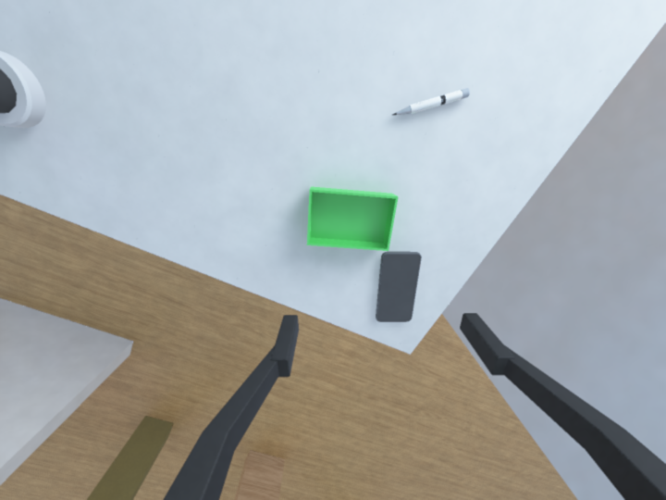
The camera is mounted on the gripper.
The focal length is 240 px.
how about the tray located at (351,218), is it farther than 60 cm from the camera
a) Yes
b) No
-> b
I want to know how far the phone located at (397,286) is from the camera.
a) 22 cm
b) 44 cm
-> b
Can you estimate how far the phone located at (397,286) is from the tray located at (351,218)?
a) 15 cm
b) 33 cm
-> a
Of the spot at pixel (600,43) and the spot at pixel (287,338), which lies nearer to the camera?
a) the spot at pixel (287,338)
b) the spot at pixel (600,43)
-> a
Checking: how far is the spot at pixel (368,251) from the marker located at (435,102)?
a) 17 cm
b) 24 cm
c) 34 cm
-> b
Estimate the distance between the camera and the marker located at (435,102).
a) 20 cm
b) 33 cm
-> b
